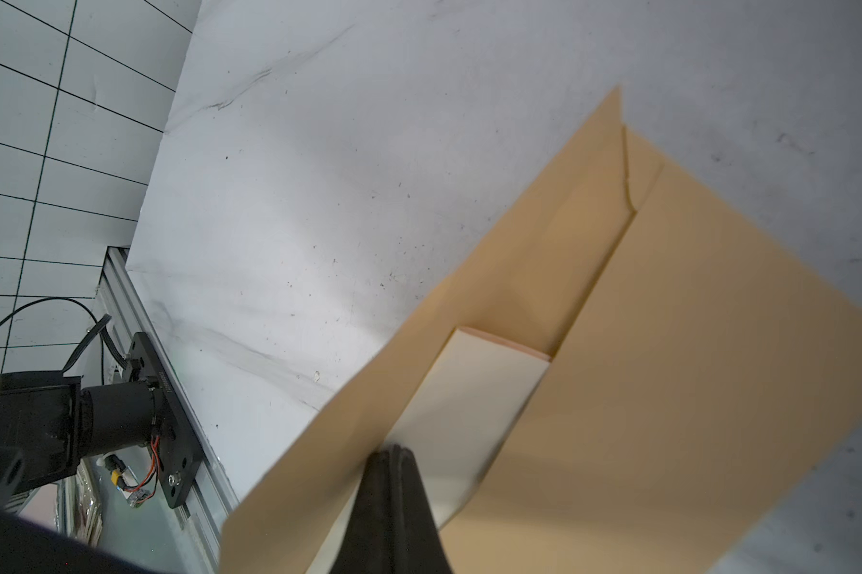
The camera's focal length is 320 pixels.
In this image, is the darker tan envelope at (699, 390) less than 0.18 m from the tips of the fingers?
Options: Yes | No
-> Yes
